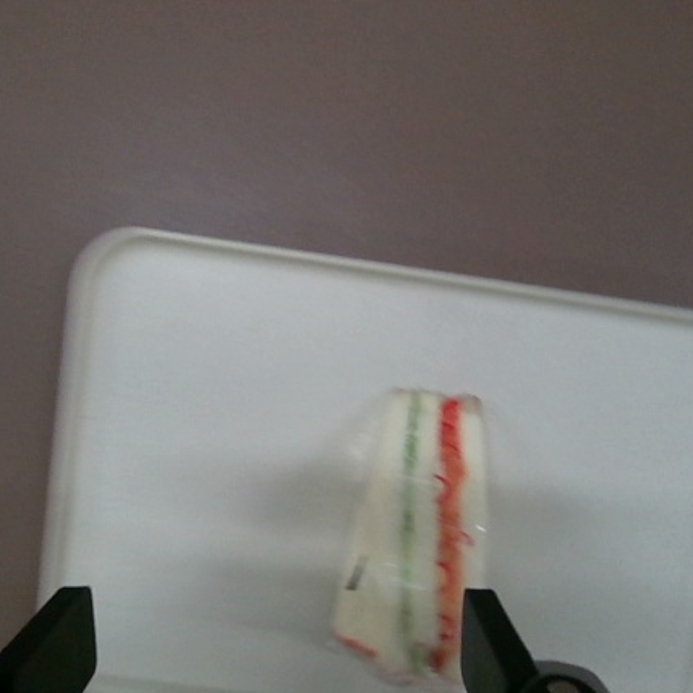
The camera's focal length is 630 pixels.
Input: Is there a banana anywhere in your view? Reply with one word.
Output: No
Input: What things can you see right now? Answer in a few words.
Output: Sandwich, white tray, brownish surface, gripper fingers
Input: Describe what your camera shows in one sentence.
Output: A wrapped sandwich with green and red filling lies on a white tray on a brownish surface, with the dark tips of my gripper at the bottom edge.
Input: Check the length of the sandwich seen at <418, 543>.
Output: Measured end to end, the sandwich seen at <418, 543> is approximately 161 millimeters.
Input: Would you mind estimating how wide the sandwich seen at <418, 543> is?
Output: The true width of the sandwich seen at <418, 543> is 74 millimeters.
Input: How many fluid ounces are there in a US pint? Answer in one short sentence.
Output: A US pint has 16 US fluid ounces.
